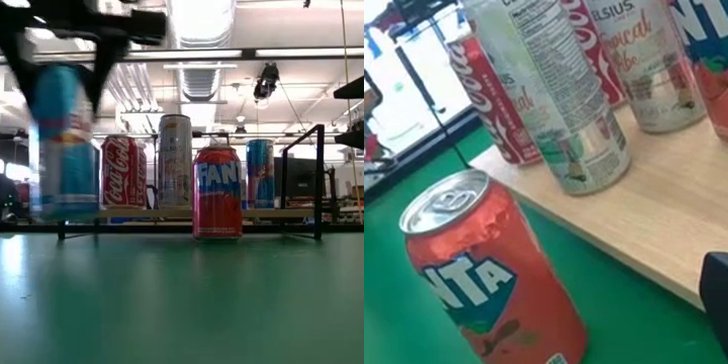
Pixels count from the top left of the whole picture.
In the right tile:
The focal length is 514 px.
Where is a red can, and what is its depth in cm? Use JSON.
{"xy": [497, 282], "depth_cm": 25.3}
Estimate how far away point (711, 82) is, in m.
0.29
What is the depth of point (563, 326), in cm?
28.2
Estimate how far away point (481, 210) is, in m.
0.25
